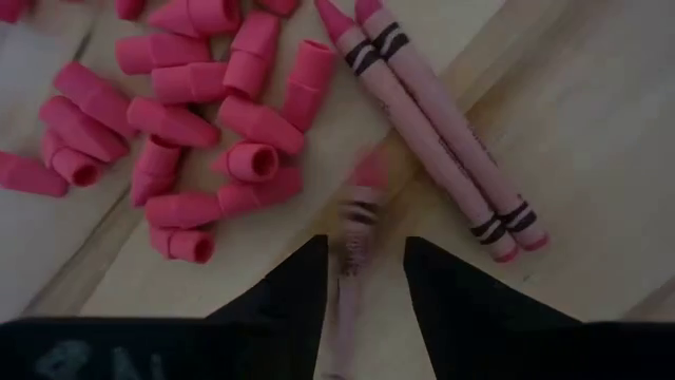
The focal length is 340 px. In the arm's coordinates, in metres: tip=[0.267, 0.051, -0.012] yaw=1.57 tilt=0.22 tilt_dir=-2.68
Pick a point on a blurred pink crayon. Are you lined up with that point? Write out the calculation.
Blurred pink crayon: at (357, 228)
Going straight down, the gripper lands at: (371, 252)
Offset right in the image ≈ -0.005 m
Offset up in the image ≈ 0.009 m
Image right, in the arm's axes = (cos(yaw), sin(yaw)) = (cos(1.57), sin(1.57)) = (0.001, 1.000)
Image up, in the arm's axes = (-sin(yaw), cos(yaw)) = (-1.000, 0.001)
Move = offset right × image right + offset up × image up = -0.005 × (0.001, 1.000) + 0.009 × (-1.000, 0.001) = (-0.009, -0.005) m
Goal = tip + move = (0.267, 0.051) + (-0.009, -0.005) = (0.258, 0.046) m
Distance to move = √((-0.009)² + (-0.005)²) = 0.010 m
Lined up (within 0.02 m)? 0.010 < 0.02, so yes
